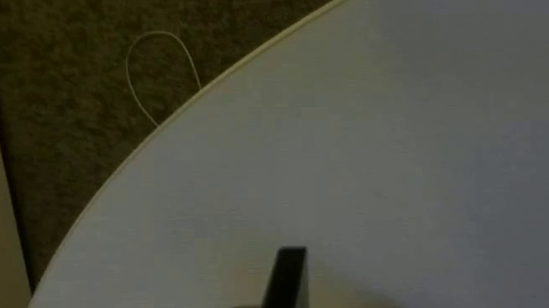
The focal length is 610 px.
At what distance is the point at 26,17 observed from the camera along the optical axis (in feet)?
5.39

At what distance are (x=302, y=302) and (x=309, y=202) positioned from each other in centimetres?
13.4

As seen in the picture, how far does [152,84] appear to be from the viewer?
1.43 meters

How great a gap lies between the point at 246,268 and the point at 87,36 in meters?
1.34

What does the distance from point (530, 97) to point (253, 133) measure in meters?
0.12

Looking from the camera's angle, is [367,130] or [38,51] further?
[38,51]

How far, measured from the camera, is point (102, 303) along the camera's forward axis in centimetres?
38.7

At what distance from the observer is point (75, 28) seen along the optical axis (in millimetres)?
1547

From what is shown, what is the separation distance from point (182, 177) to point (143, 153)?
2.6 centimetres

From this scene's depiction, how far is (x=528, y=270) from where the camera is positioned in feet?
0.71

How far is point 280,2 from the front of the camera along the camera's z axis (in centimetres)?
115.9

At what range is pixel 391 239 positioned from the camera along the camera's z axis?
0.813 ft

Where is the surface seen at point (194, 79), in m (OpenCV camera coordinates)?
(-0.166, -0.157, 1.346)

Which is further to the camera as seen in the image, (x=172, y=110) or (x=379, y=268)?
(x=172, y=110)

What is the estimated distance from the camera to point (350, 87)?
0.24 metres

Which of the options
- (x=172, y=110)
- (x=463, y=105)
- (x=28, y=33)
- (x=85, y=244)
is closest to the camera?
(x=463, y=105)

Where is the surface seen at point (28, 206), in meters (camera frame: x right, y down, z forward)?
(-0.704, 0.155, 1.891)

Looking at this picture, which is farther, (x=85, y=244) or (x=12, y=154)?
(x=12, y=154)

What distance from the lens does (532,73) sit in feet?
0.64

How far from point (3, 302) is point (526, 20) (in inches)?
74.79

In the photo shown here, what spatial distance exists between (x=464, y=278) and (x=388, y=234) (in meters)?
0.04

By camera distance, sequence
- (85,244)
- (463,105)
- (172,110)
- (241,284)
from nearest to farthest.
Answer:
(463,105) → (241,284) → (85,244) → (172,110)

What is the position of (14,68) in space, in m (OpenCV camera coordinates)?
(-0.669, -0.222, 1.730)
